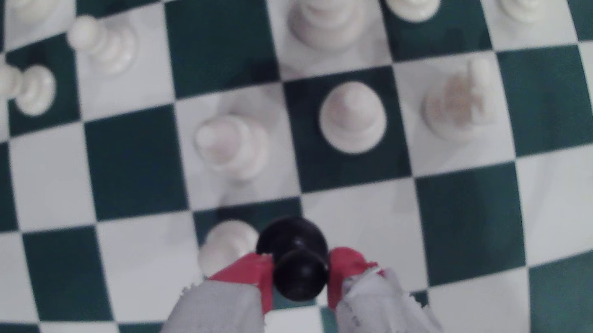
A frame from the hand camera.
Relative to the camera, pixel (508, 218) sits at a depth of 16cm.
From the lens, pixel (63, 328) is about 18cm away.
From the look of it, pixel (443, 4) is 17cm from the camera.
